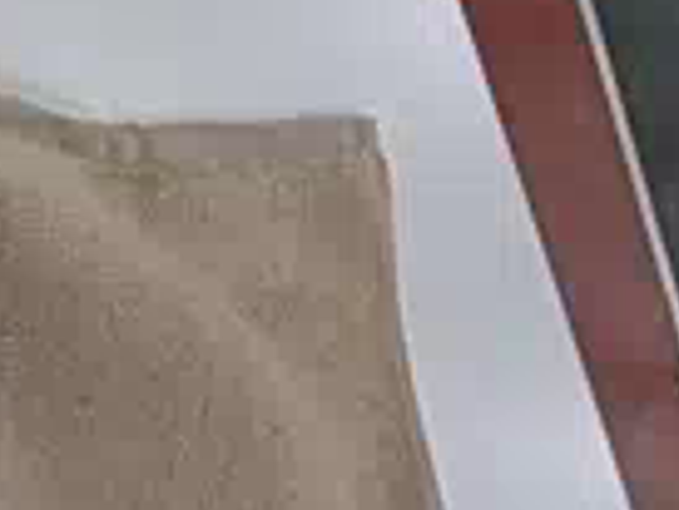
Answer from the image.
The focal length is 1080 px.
Input: Looking at this photo, would you say pixel x=210, y=66 is nearer to the camera than pixel x=488, y=284? (yes/no)
Output: Yes.
Input: Need the closer of pixel x=552, y=27 and the towel at x=166, y=408 to the camera.
Output: The towel at x=166, y=408.
Input: Check if pixel x=389, y=210 is closer to camera than pixel x=641, y=324. (yes/no)
Output: Yes.
Input: Is the distance from the camera to pixel x=101, y=160 smaller than the distance from the camera to pixel x=676, y=502? (yes/no)
Output: Yes.
